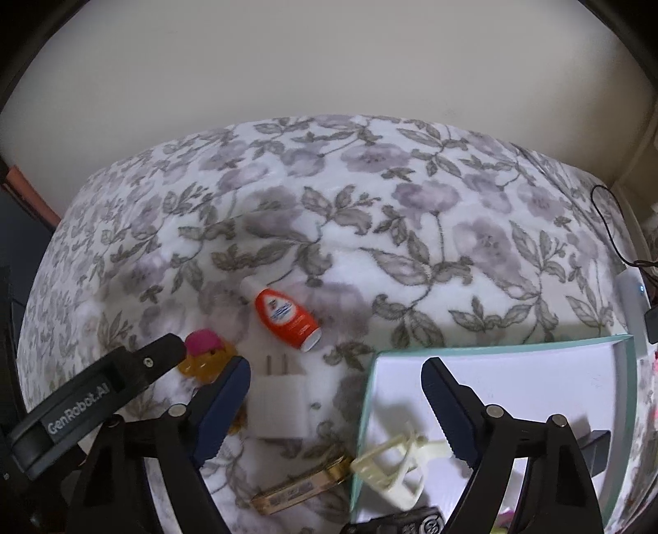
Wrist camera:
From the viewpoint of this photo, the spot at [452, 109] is 26.8 cm away.
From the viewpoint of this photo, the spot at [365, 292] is 19.5 cm away.
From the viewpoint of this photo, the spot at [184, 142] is 34.3 cm away.
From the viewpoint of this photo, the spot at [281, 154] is 27.8 cm away.
